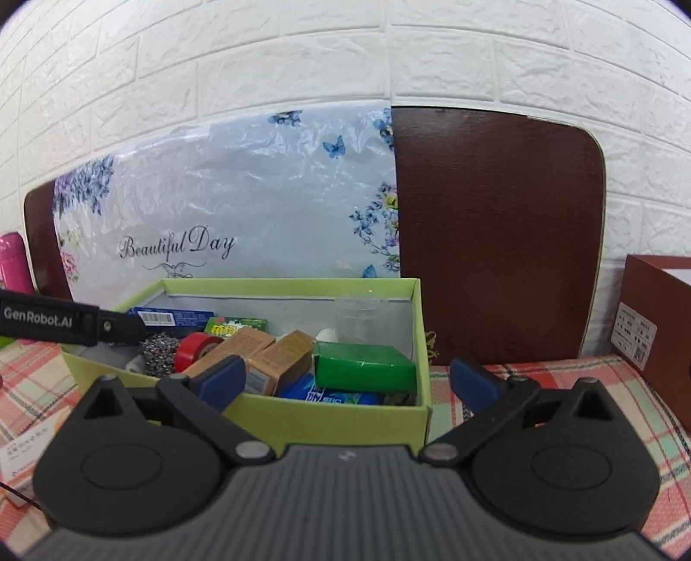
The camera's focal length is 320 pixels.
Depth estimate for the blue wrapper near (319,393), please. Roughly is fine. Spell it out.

Nineteen centimetres.

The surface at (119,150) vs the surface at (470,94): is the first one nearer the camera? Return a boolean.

False

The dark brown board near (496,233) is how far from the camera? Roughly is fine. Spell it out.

Twenty-six centimetres.

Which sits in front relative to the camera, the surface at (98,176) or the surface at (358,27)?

The surface at (358,27).

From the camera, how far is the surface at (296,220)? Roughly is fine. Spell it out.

Twenty-eight centimetres.

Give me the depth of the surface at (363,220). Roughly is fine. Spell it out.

Twenty-seven centimetres.

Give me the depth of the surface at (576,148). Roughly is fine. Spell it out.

Twenty-two centimetres.

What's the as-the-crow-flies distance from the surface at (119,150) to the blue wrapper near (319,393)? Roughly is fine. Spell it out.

Thirty-five centimetres.

